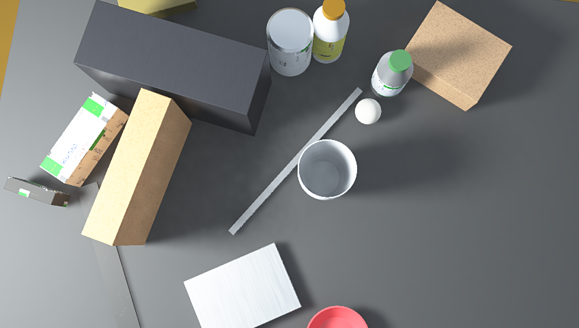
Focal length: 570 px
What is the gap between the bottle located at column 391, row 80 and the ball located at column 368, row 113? 1.4 centimetres
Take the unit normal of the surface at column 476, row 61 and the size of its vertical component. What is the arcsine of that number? 90 deg
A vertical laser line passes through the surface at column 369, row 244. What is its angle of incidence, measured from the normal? 0 deg
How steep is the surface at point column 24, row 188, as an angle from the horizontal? 0 deg
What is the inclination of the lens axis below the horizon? 82 deg
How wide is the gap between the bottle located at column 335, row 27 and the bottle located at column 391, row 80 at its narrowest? 6.0 centimetres
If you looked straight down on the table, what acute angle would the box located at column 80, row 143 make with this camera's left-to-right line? 57 deg
